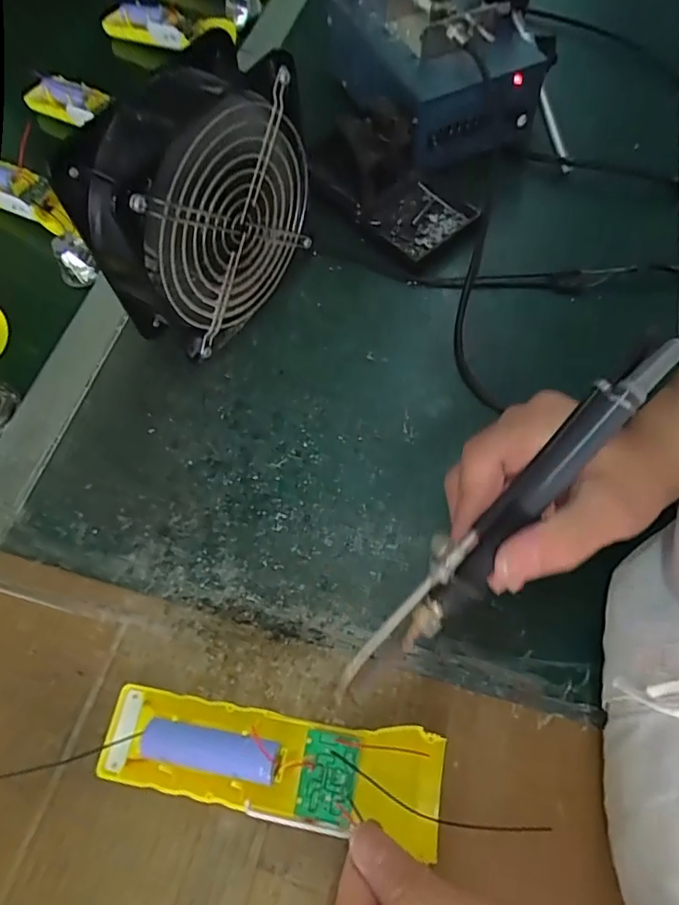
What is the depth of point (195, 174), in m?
0.306
